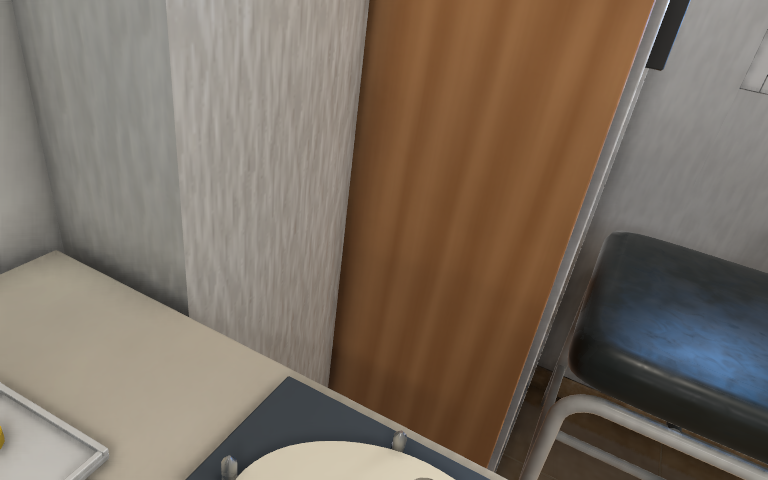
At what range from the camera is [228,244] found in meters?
0.461

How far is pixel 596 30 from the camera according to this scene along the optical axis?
45.7 centimetres

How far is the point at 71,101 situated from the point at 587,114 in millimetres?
433

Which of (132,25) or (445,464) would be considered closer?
(445,464)

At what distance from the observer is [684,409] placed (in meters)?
0.761

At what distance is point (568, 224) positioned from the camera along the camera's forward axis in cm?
53.8

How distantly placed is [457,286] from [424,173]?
14.3cm

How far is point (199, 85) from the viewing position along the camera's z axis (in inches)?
14.52

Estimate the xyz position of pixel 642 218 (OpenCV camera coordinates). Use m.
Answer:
(0.592, -0.049, 1.213)

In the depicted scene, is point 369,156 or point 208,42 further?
point 369,156

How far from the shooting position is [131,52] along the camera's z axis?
35.2 cm

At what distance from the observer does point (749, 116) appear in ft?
3.418

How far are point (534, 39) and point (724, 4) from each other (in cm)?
75.7

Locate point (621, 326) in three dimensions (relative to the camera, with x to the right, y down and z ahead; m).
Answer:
(0.380, 0.138, 0.847)

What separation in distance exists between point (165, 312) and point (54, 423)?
0.120 meters

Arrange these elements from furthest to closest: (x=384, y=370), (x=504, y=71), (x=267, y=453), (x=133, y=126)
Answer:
(x=384, y=370)
(x=504, y=71)
(x=133, y=126)
(x=267, y=453)

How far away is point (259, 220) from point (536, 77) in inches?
11.44

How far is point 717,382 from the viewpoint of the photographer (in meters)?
0.761

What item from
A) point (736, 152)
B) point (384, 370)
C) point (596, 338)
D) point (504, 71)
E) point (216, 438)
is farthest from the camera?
point (736, 152)

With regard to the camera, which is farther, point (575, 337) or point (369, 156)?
point (575, 337)

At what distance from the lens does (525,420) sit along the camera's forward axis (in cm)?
142.0

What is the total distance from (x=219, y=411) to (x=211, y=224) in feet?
0.510

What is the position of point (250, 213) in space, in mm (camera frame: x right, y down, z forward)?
(-120, -24, 475)
